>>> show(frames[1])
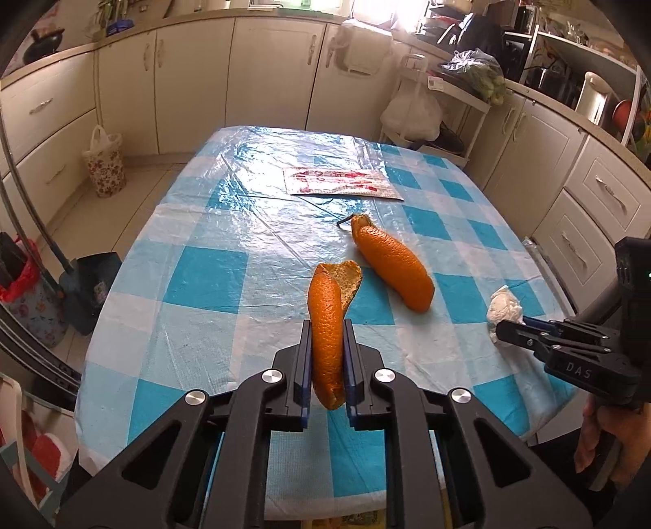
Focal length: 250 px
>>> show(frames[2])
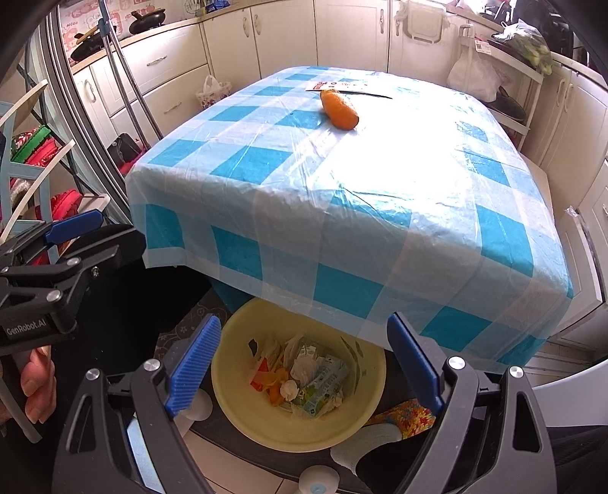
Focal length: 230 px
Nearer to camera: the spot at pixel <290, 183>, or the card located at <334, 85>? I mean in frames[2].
spot at pixel <290, 183>
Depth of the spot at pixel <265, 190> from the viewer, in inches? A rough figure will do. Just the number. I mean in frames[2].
6
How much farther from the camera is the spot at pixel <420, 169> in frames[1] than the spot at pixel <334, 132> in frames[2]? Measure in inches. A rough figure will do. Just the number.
7
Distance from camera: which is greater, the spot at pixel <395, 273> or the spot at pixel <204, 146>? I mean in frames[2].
spot at pixel <204, 146>
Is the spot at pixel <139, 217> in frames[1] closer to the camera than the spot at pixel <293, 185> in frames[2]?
no
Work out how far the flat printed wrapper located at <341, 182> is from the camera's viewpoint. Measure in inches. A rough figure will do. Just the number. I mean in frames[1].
11
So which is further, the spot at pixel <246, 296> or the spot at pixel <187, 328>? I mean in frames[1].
spot at pixel <246, 296>
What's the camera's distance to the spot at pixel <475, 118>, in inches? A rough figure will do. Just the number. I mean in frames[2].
10
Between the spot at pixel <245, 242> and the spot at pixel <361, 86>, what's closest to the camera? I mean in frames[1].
spot at pixel <245, 242>
